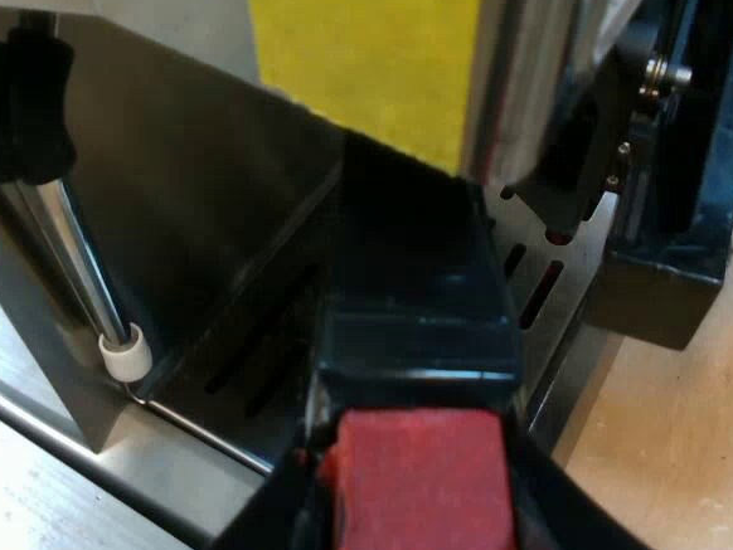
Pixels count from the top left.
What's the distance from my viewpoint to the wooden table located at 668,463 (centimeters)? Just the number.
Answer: 31
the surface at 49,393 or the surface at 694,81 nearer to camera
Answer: surface at 694,81
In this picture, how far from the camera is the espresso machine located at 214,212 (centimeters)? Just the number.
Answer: 25
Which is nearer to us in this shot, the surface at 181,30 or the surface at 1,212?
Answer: surface at 181,30
